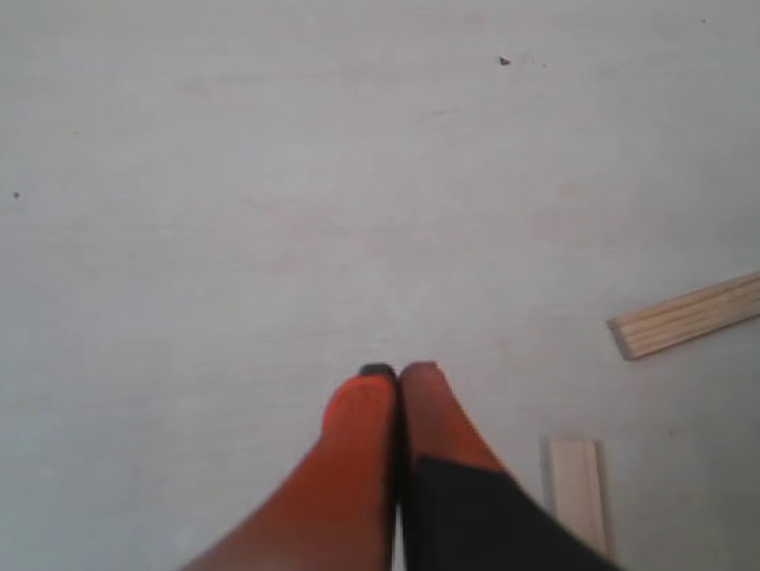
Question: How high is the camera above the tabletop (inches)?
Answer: 10.1

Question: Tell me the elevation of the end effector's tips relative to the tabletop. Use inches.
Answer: 5.5

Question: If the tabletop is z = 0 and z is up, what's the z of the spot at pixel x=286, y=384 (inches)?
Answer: 0.0

